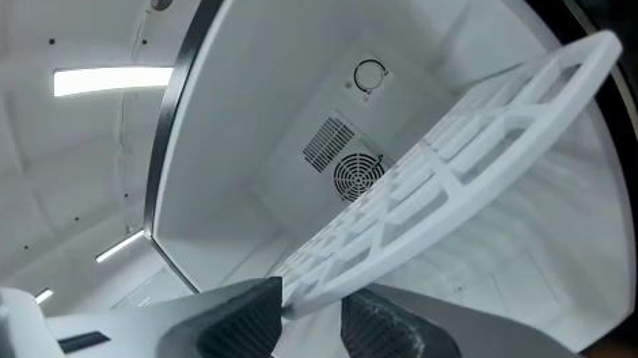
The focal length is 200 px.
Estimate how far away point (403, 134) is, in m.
0.27
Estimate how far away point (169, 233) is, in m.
0.23
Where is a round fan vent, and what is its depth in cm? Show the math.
Location: (356, 172)
Edge pixels: (336, 191), (372, 158)
Size in the image = √((372 − 336)² + (191 − 158)²) = 49 px
True size ≈ 7.7 cm
Depth = focal length × true size / size in the image = 200 × 7.7 / 49 = 31.4 cm
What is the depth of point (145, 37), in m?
1.52
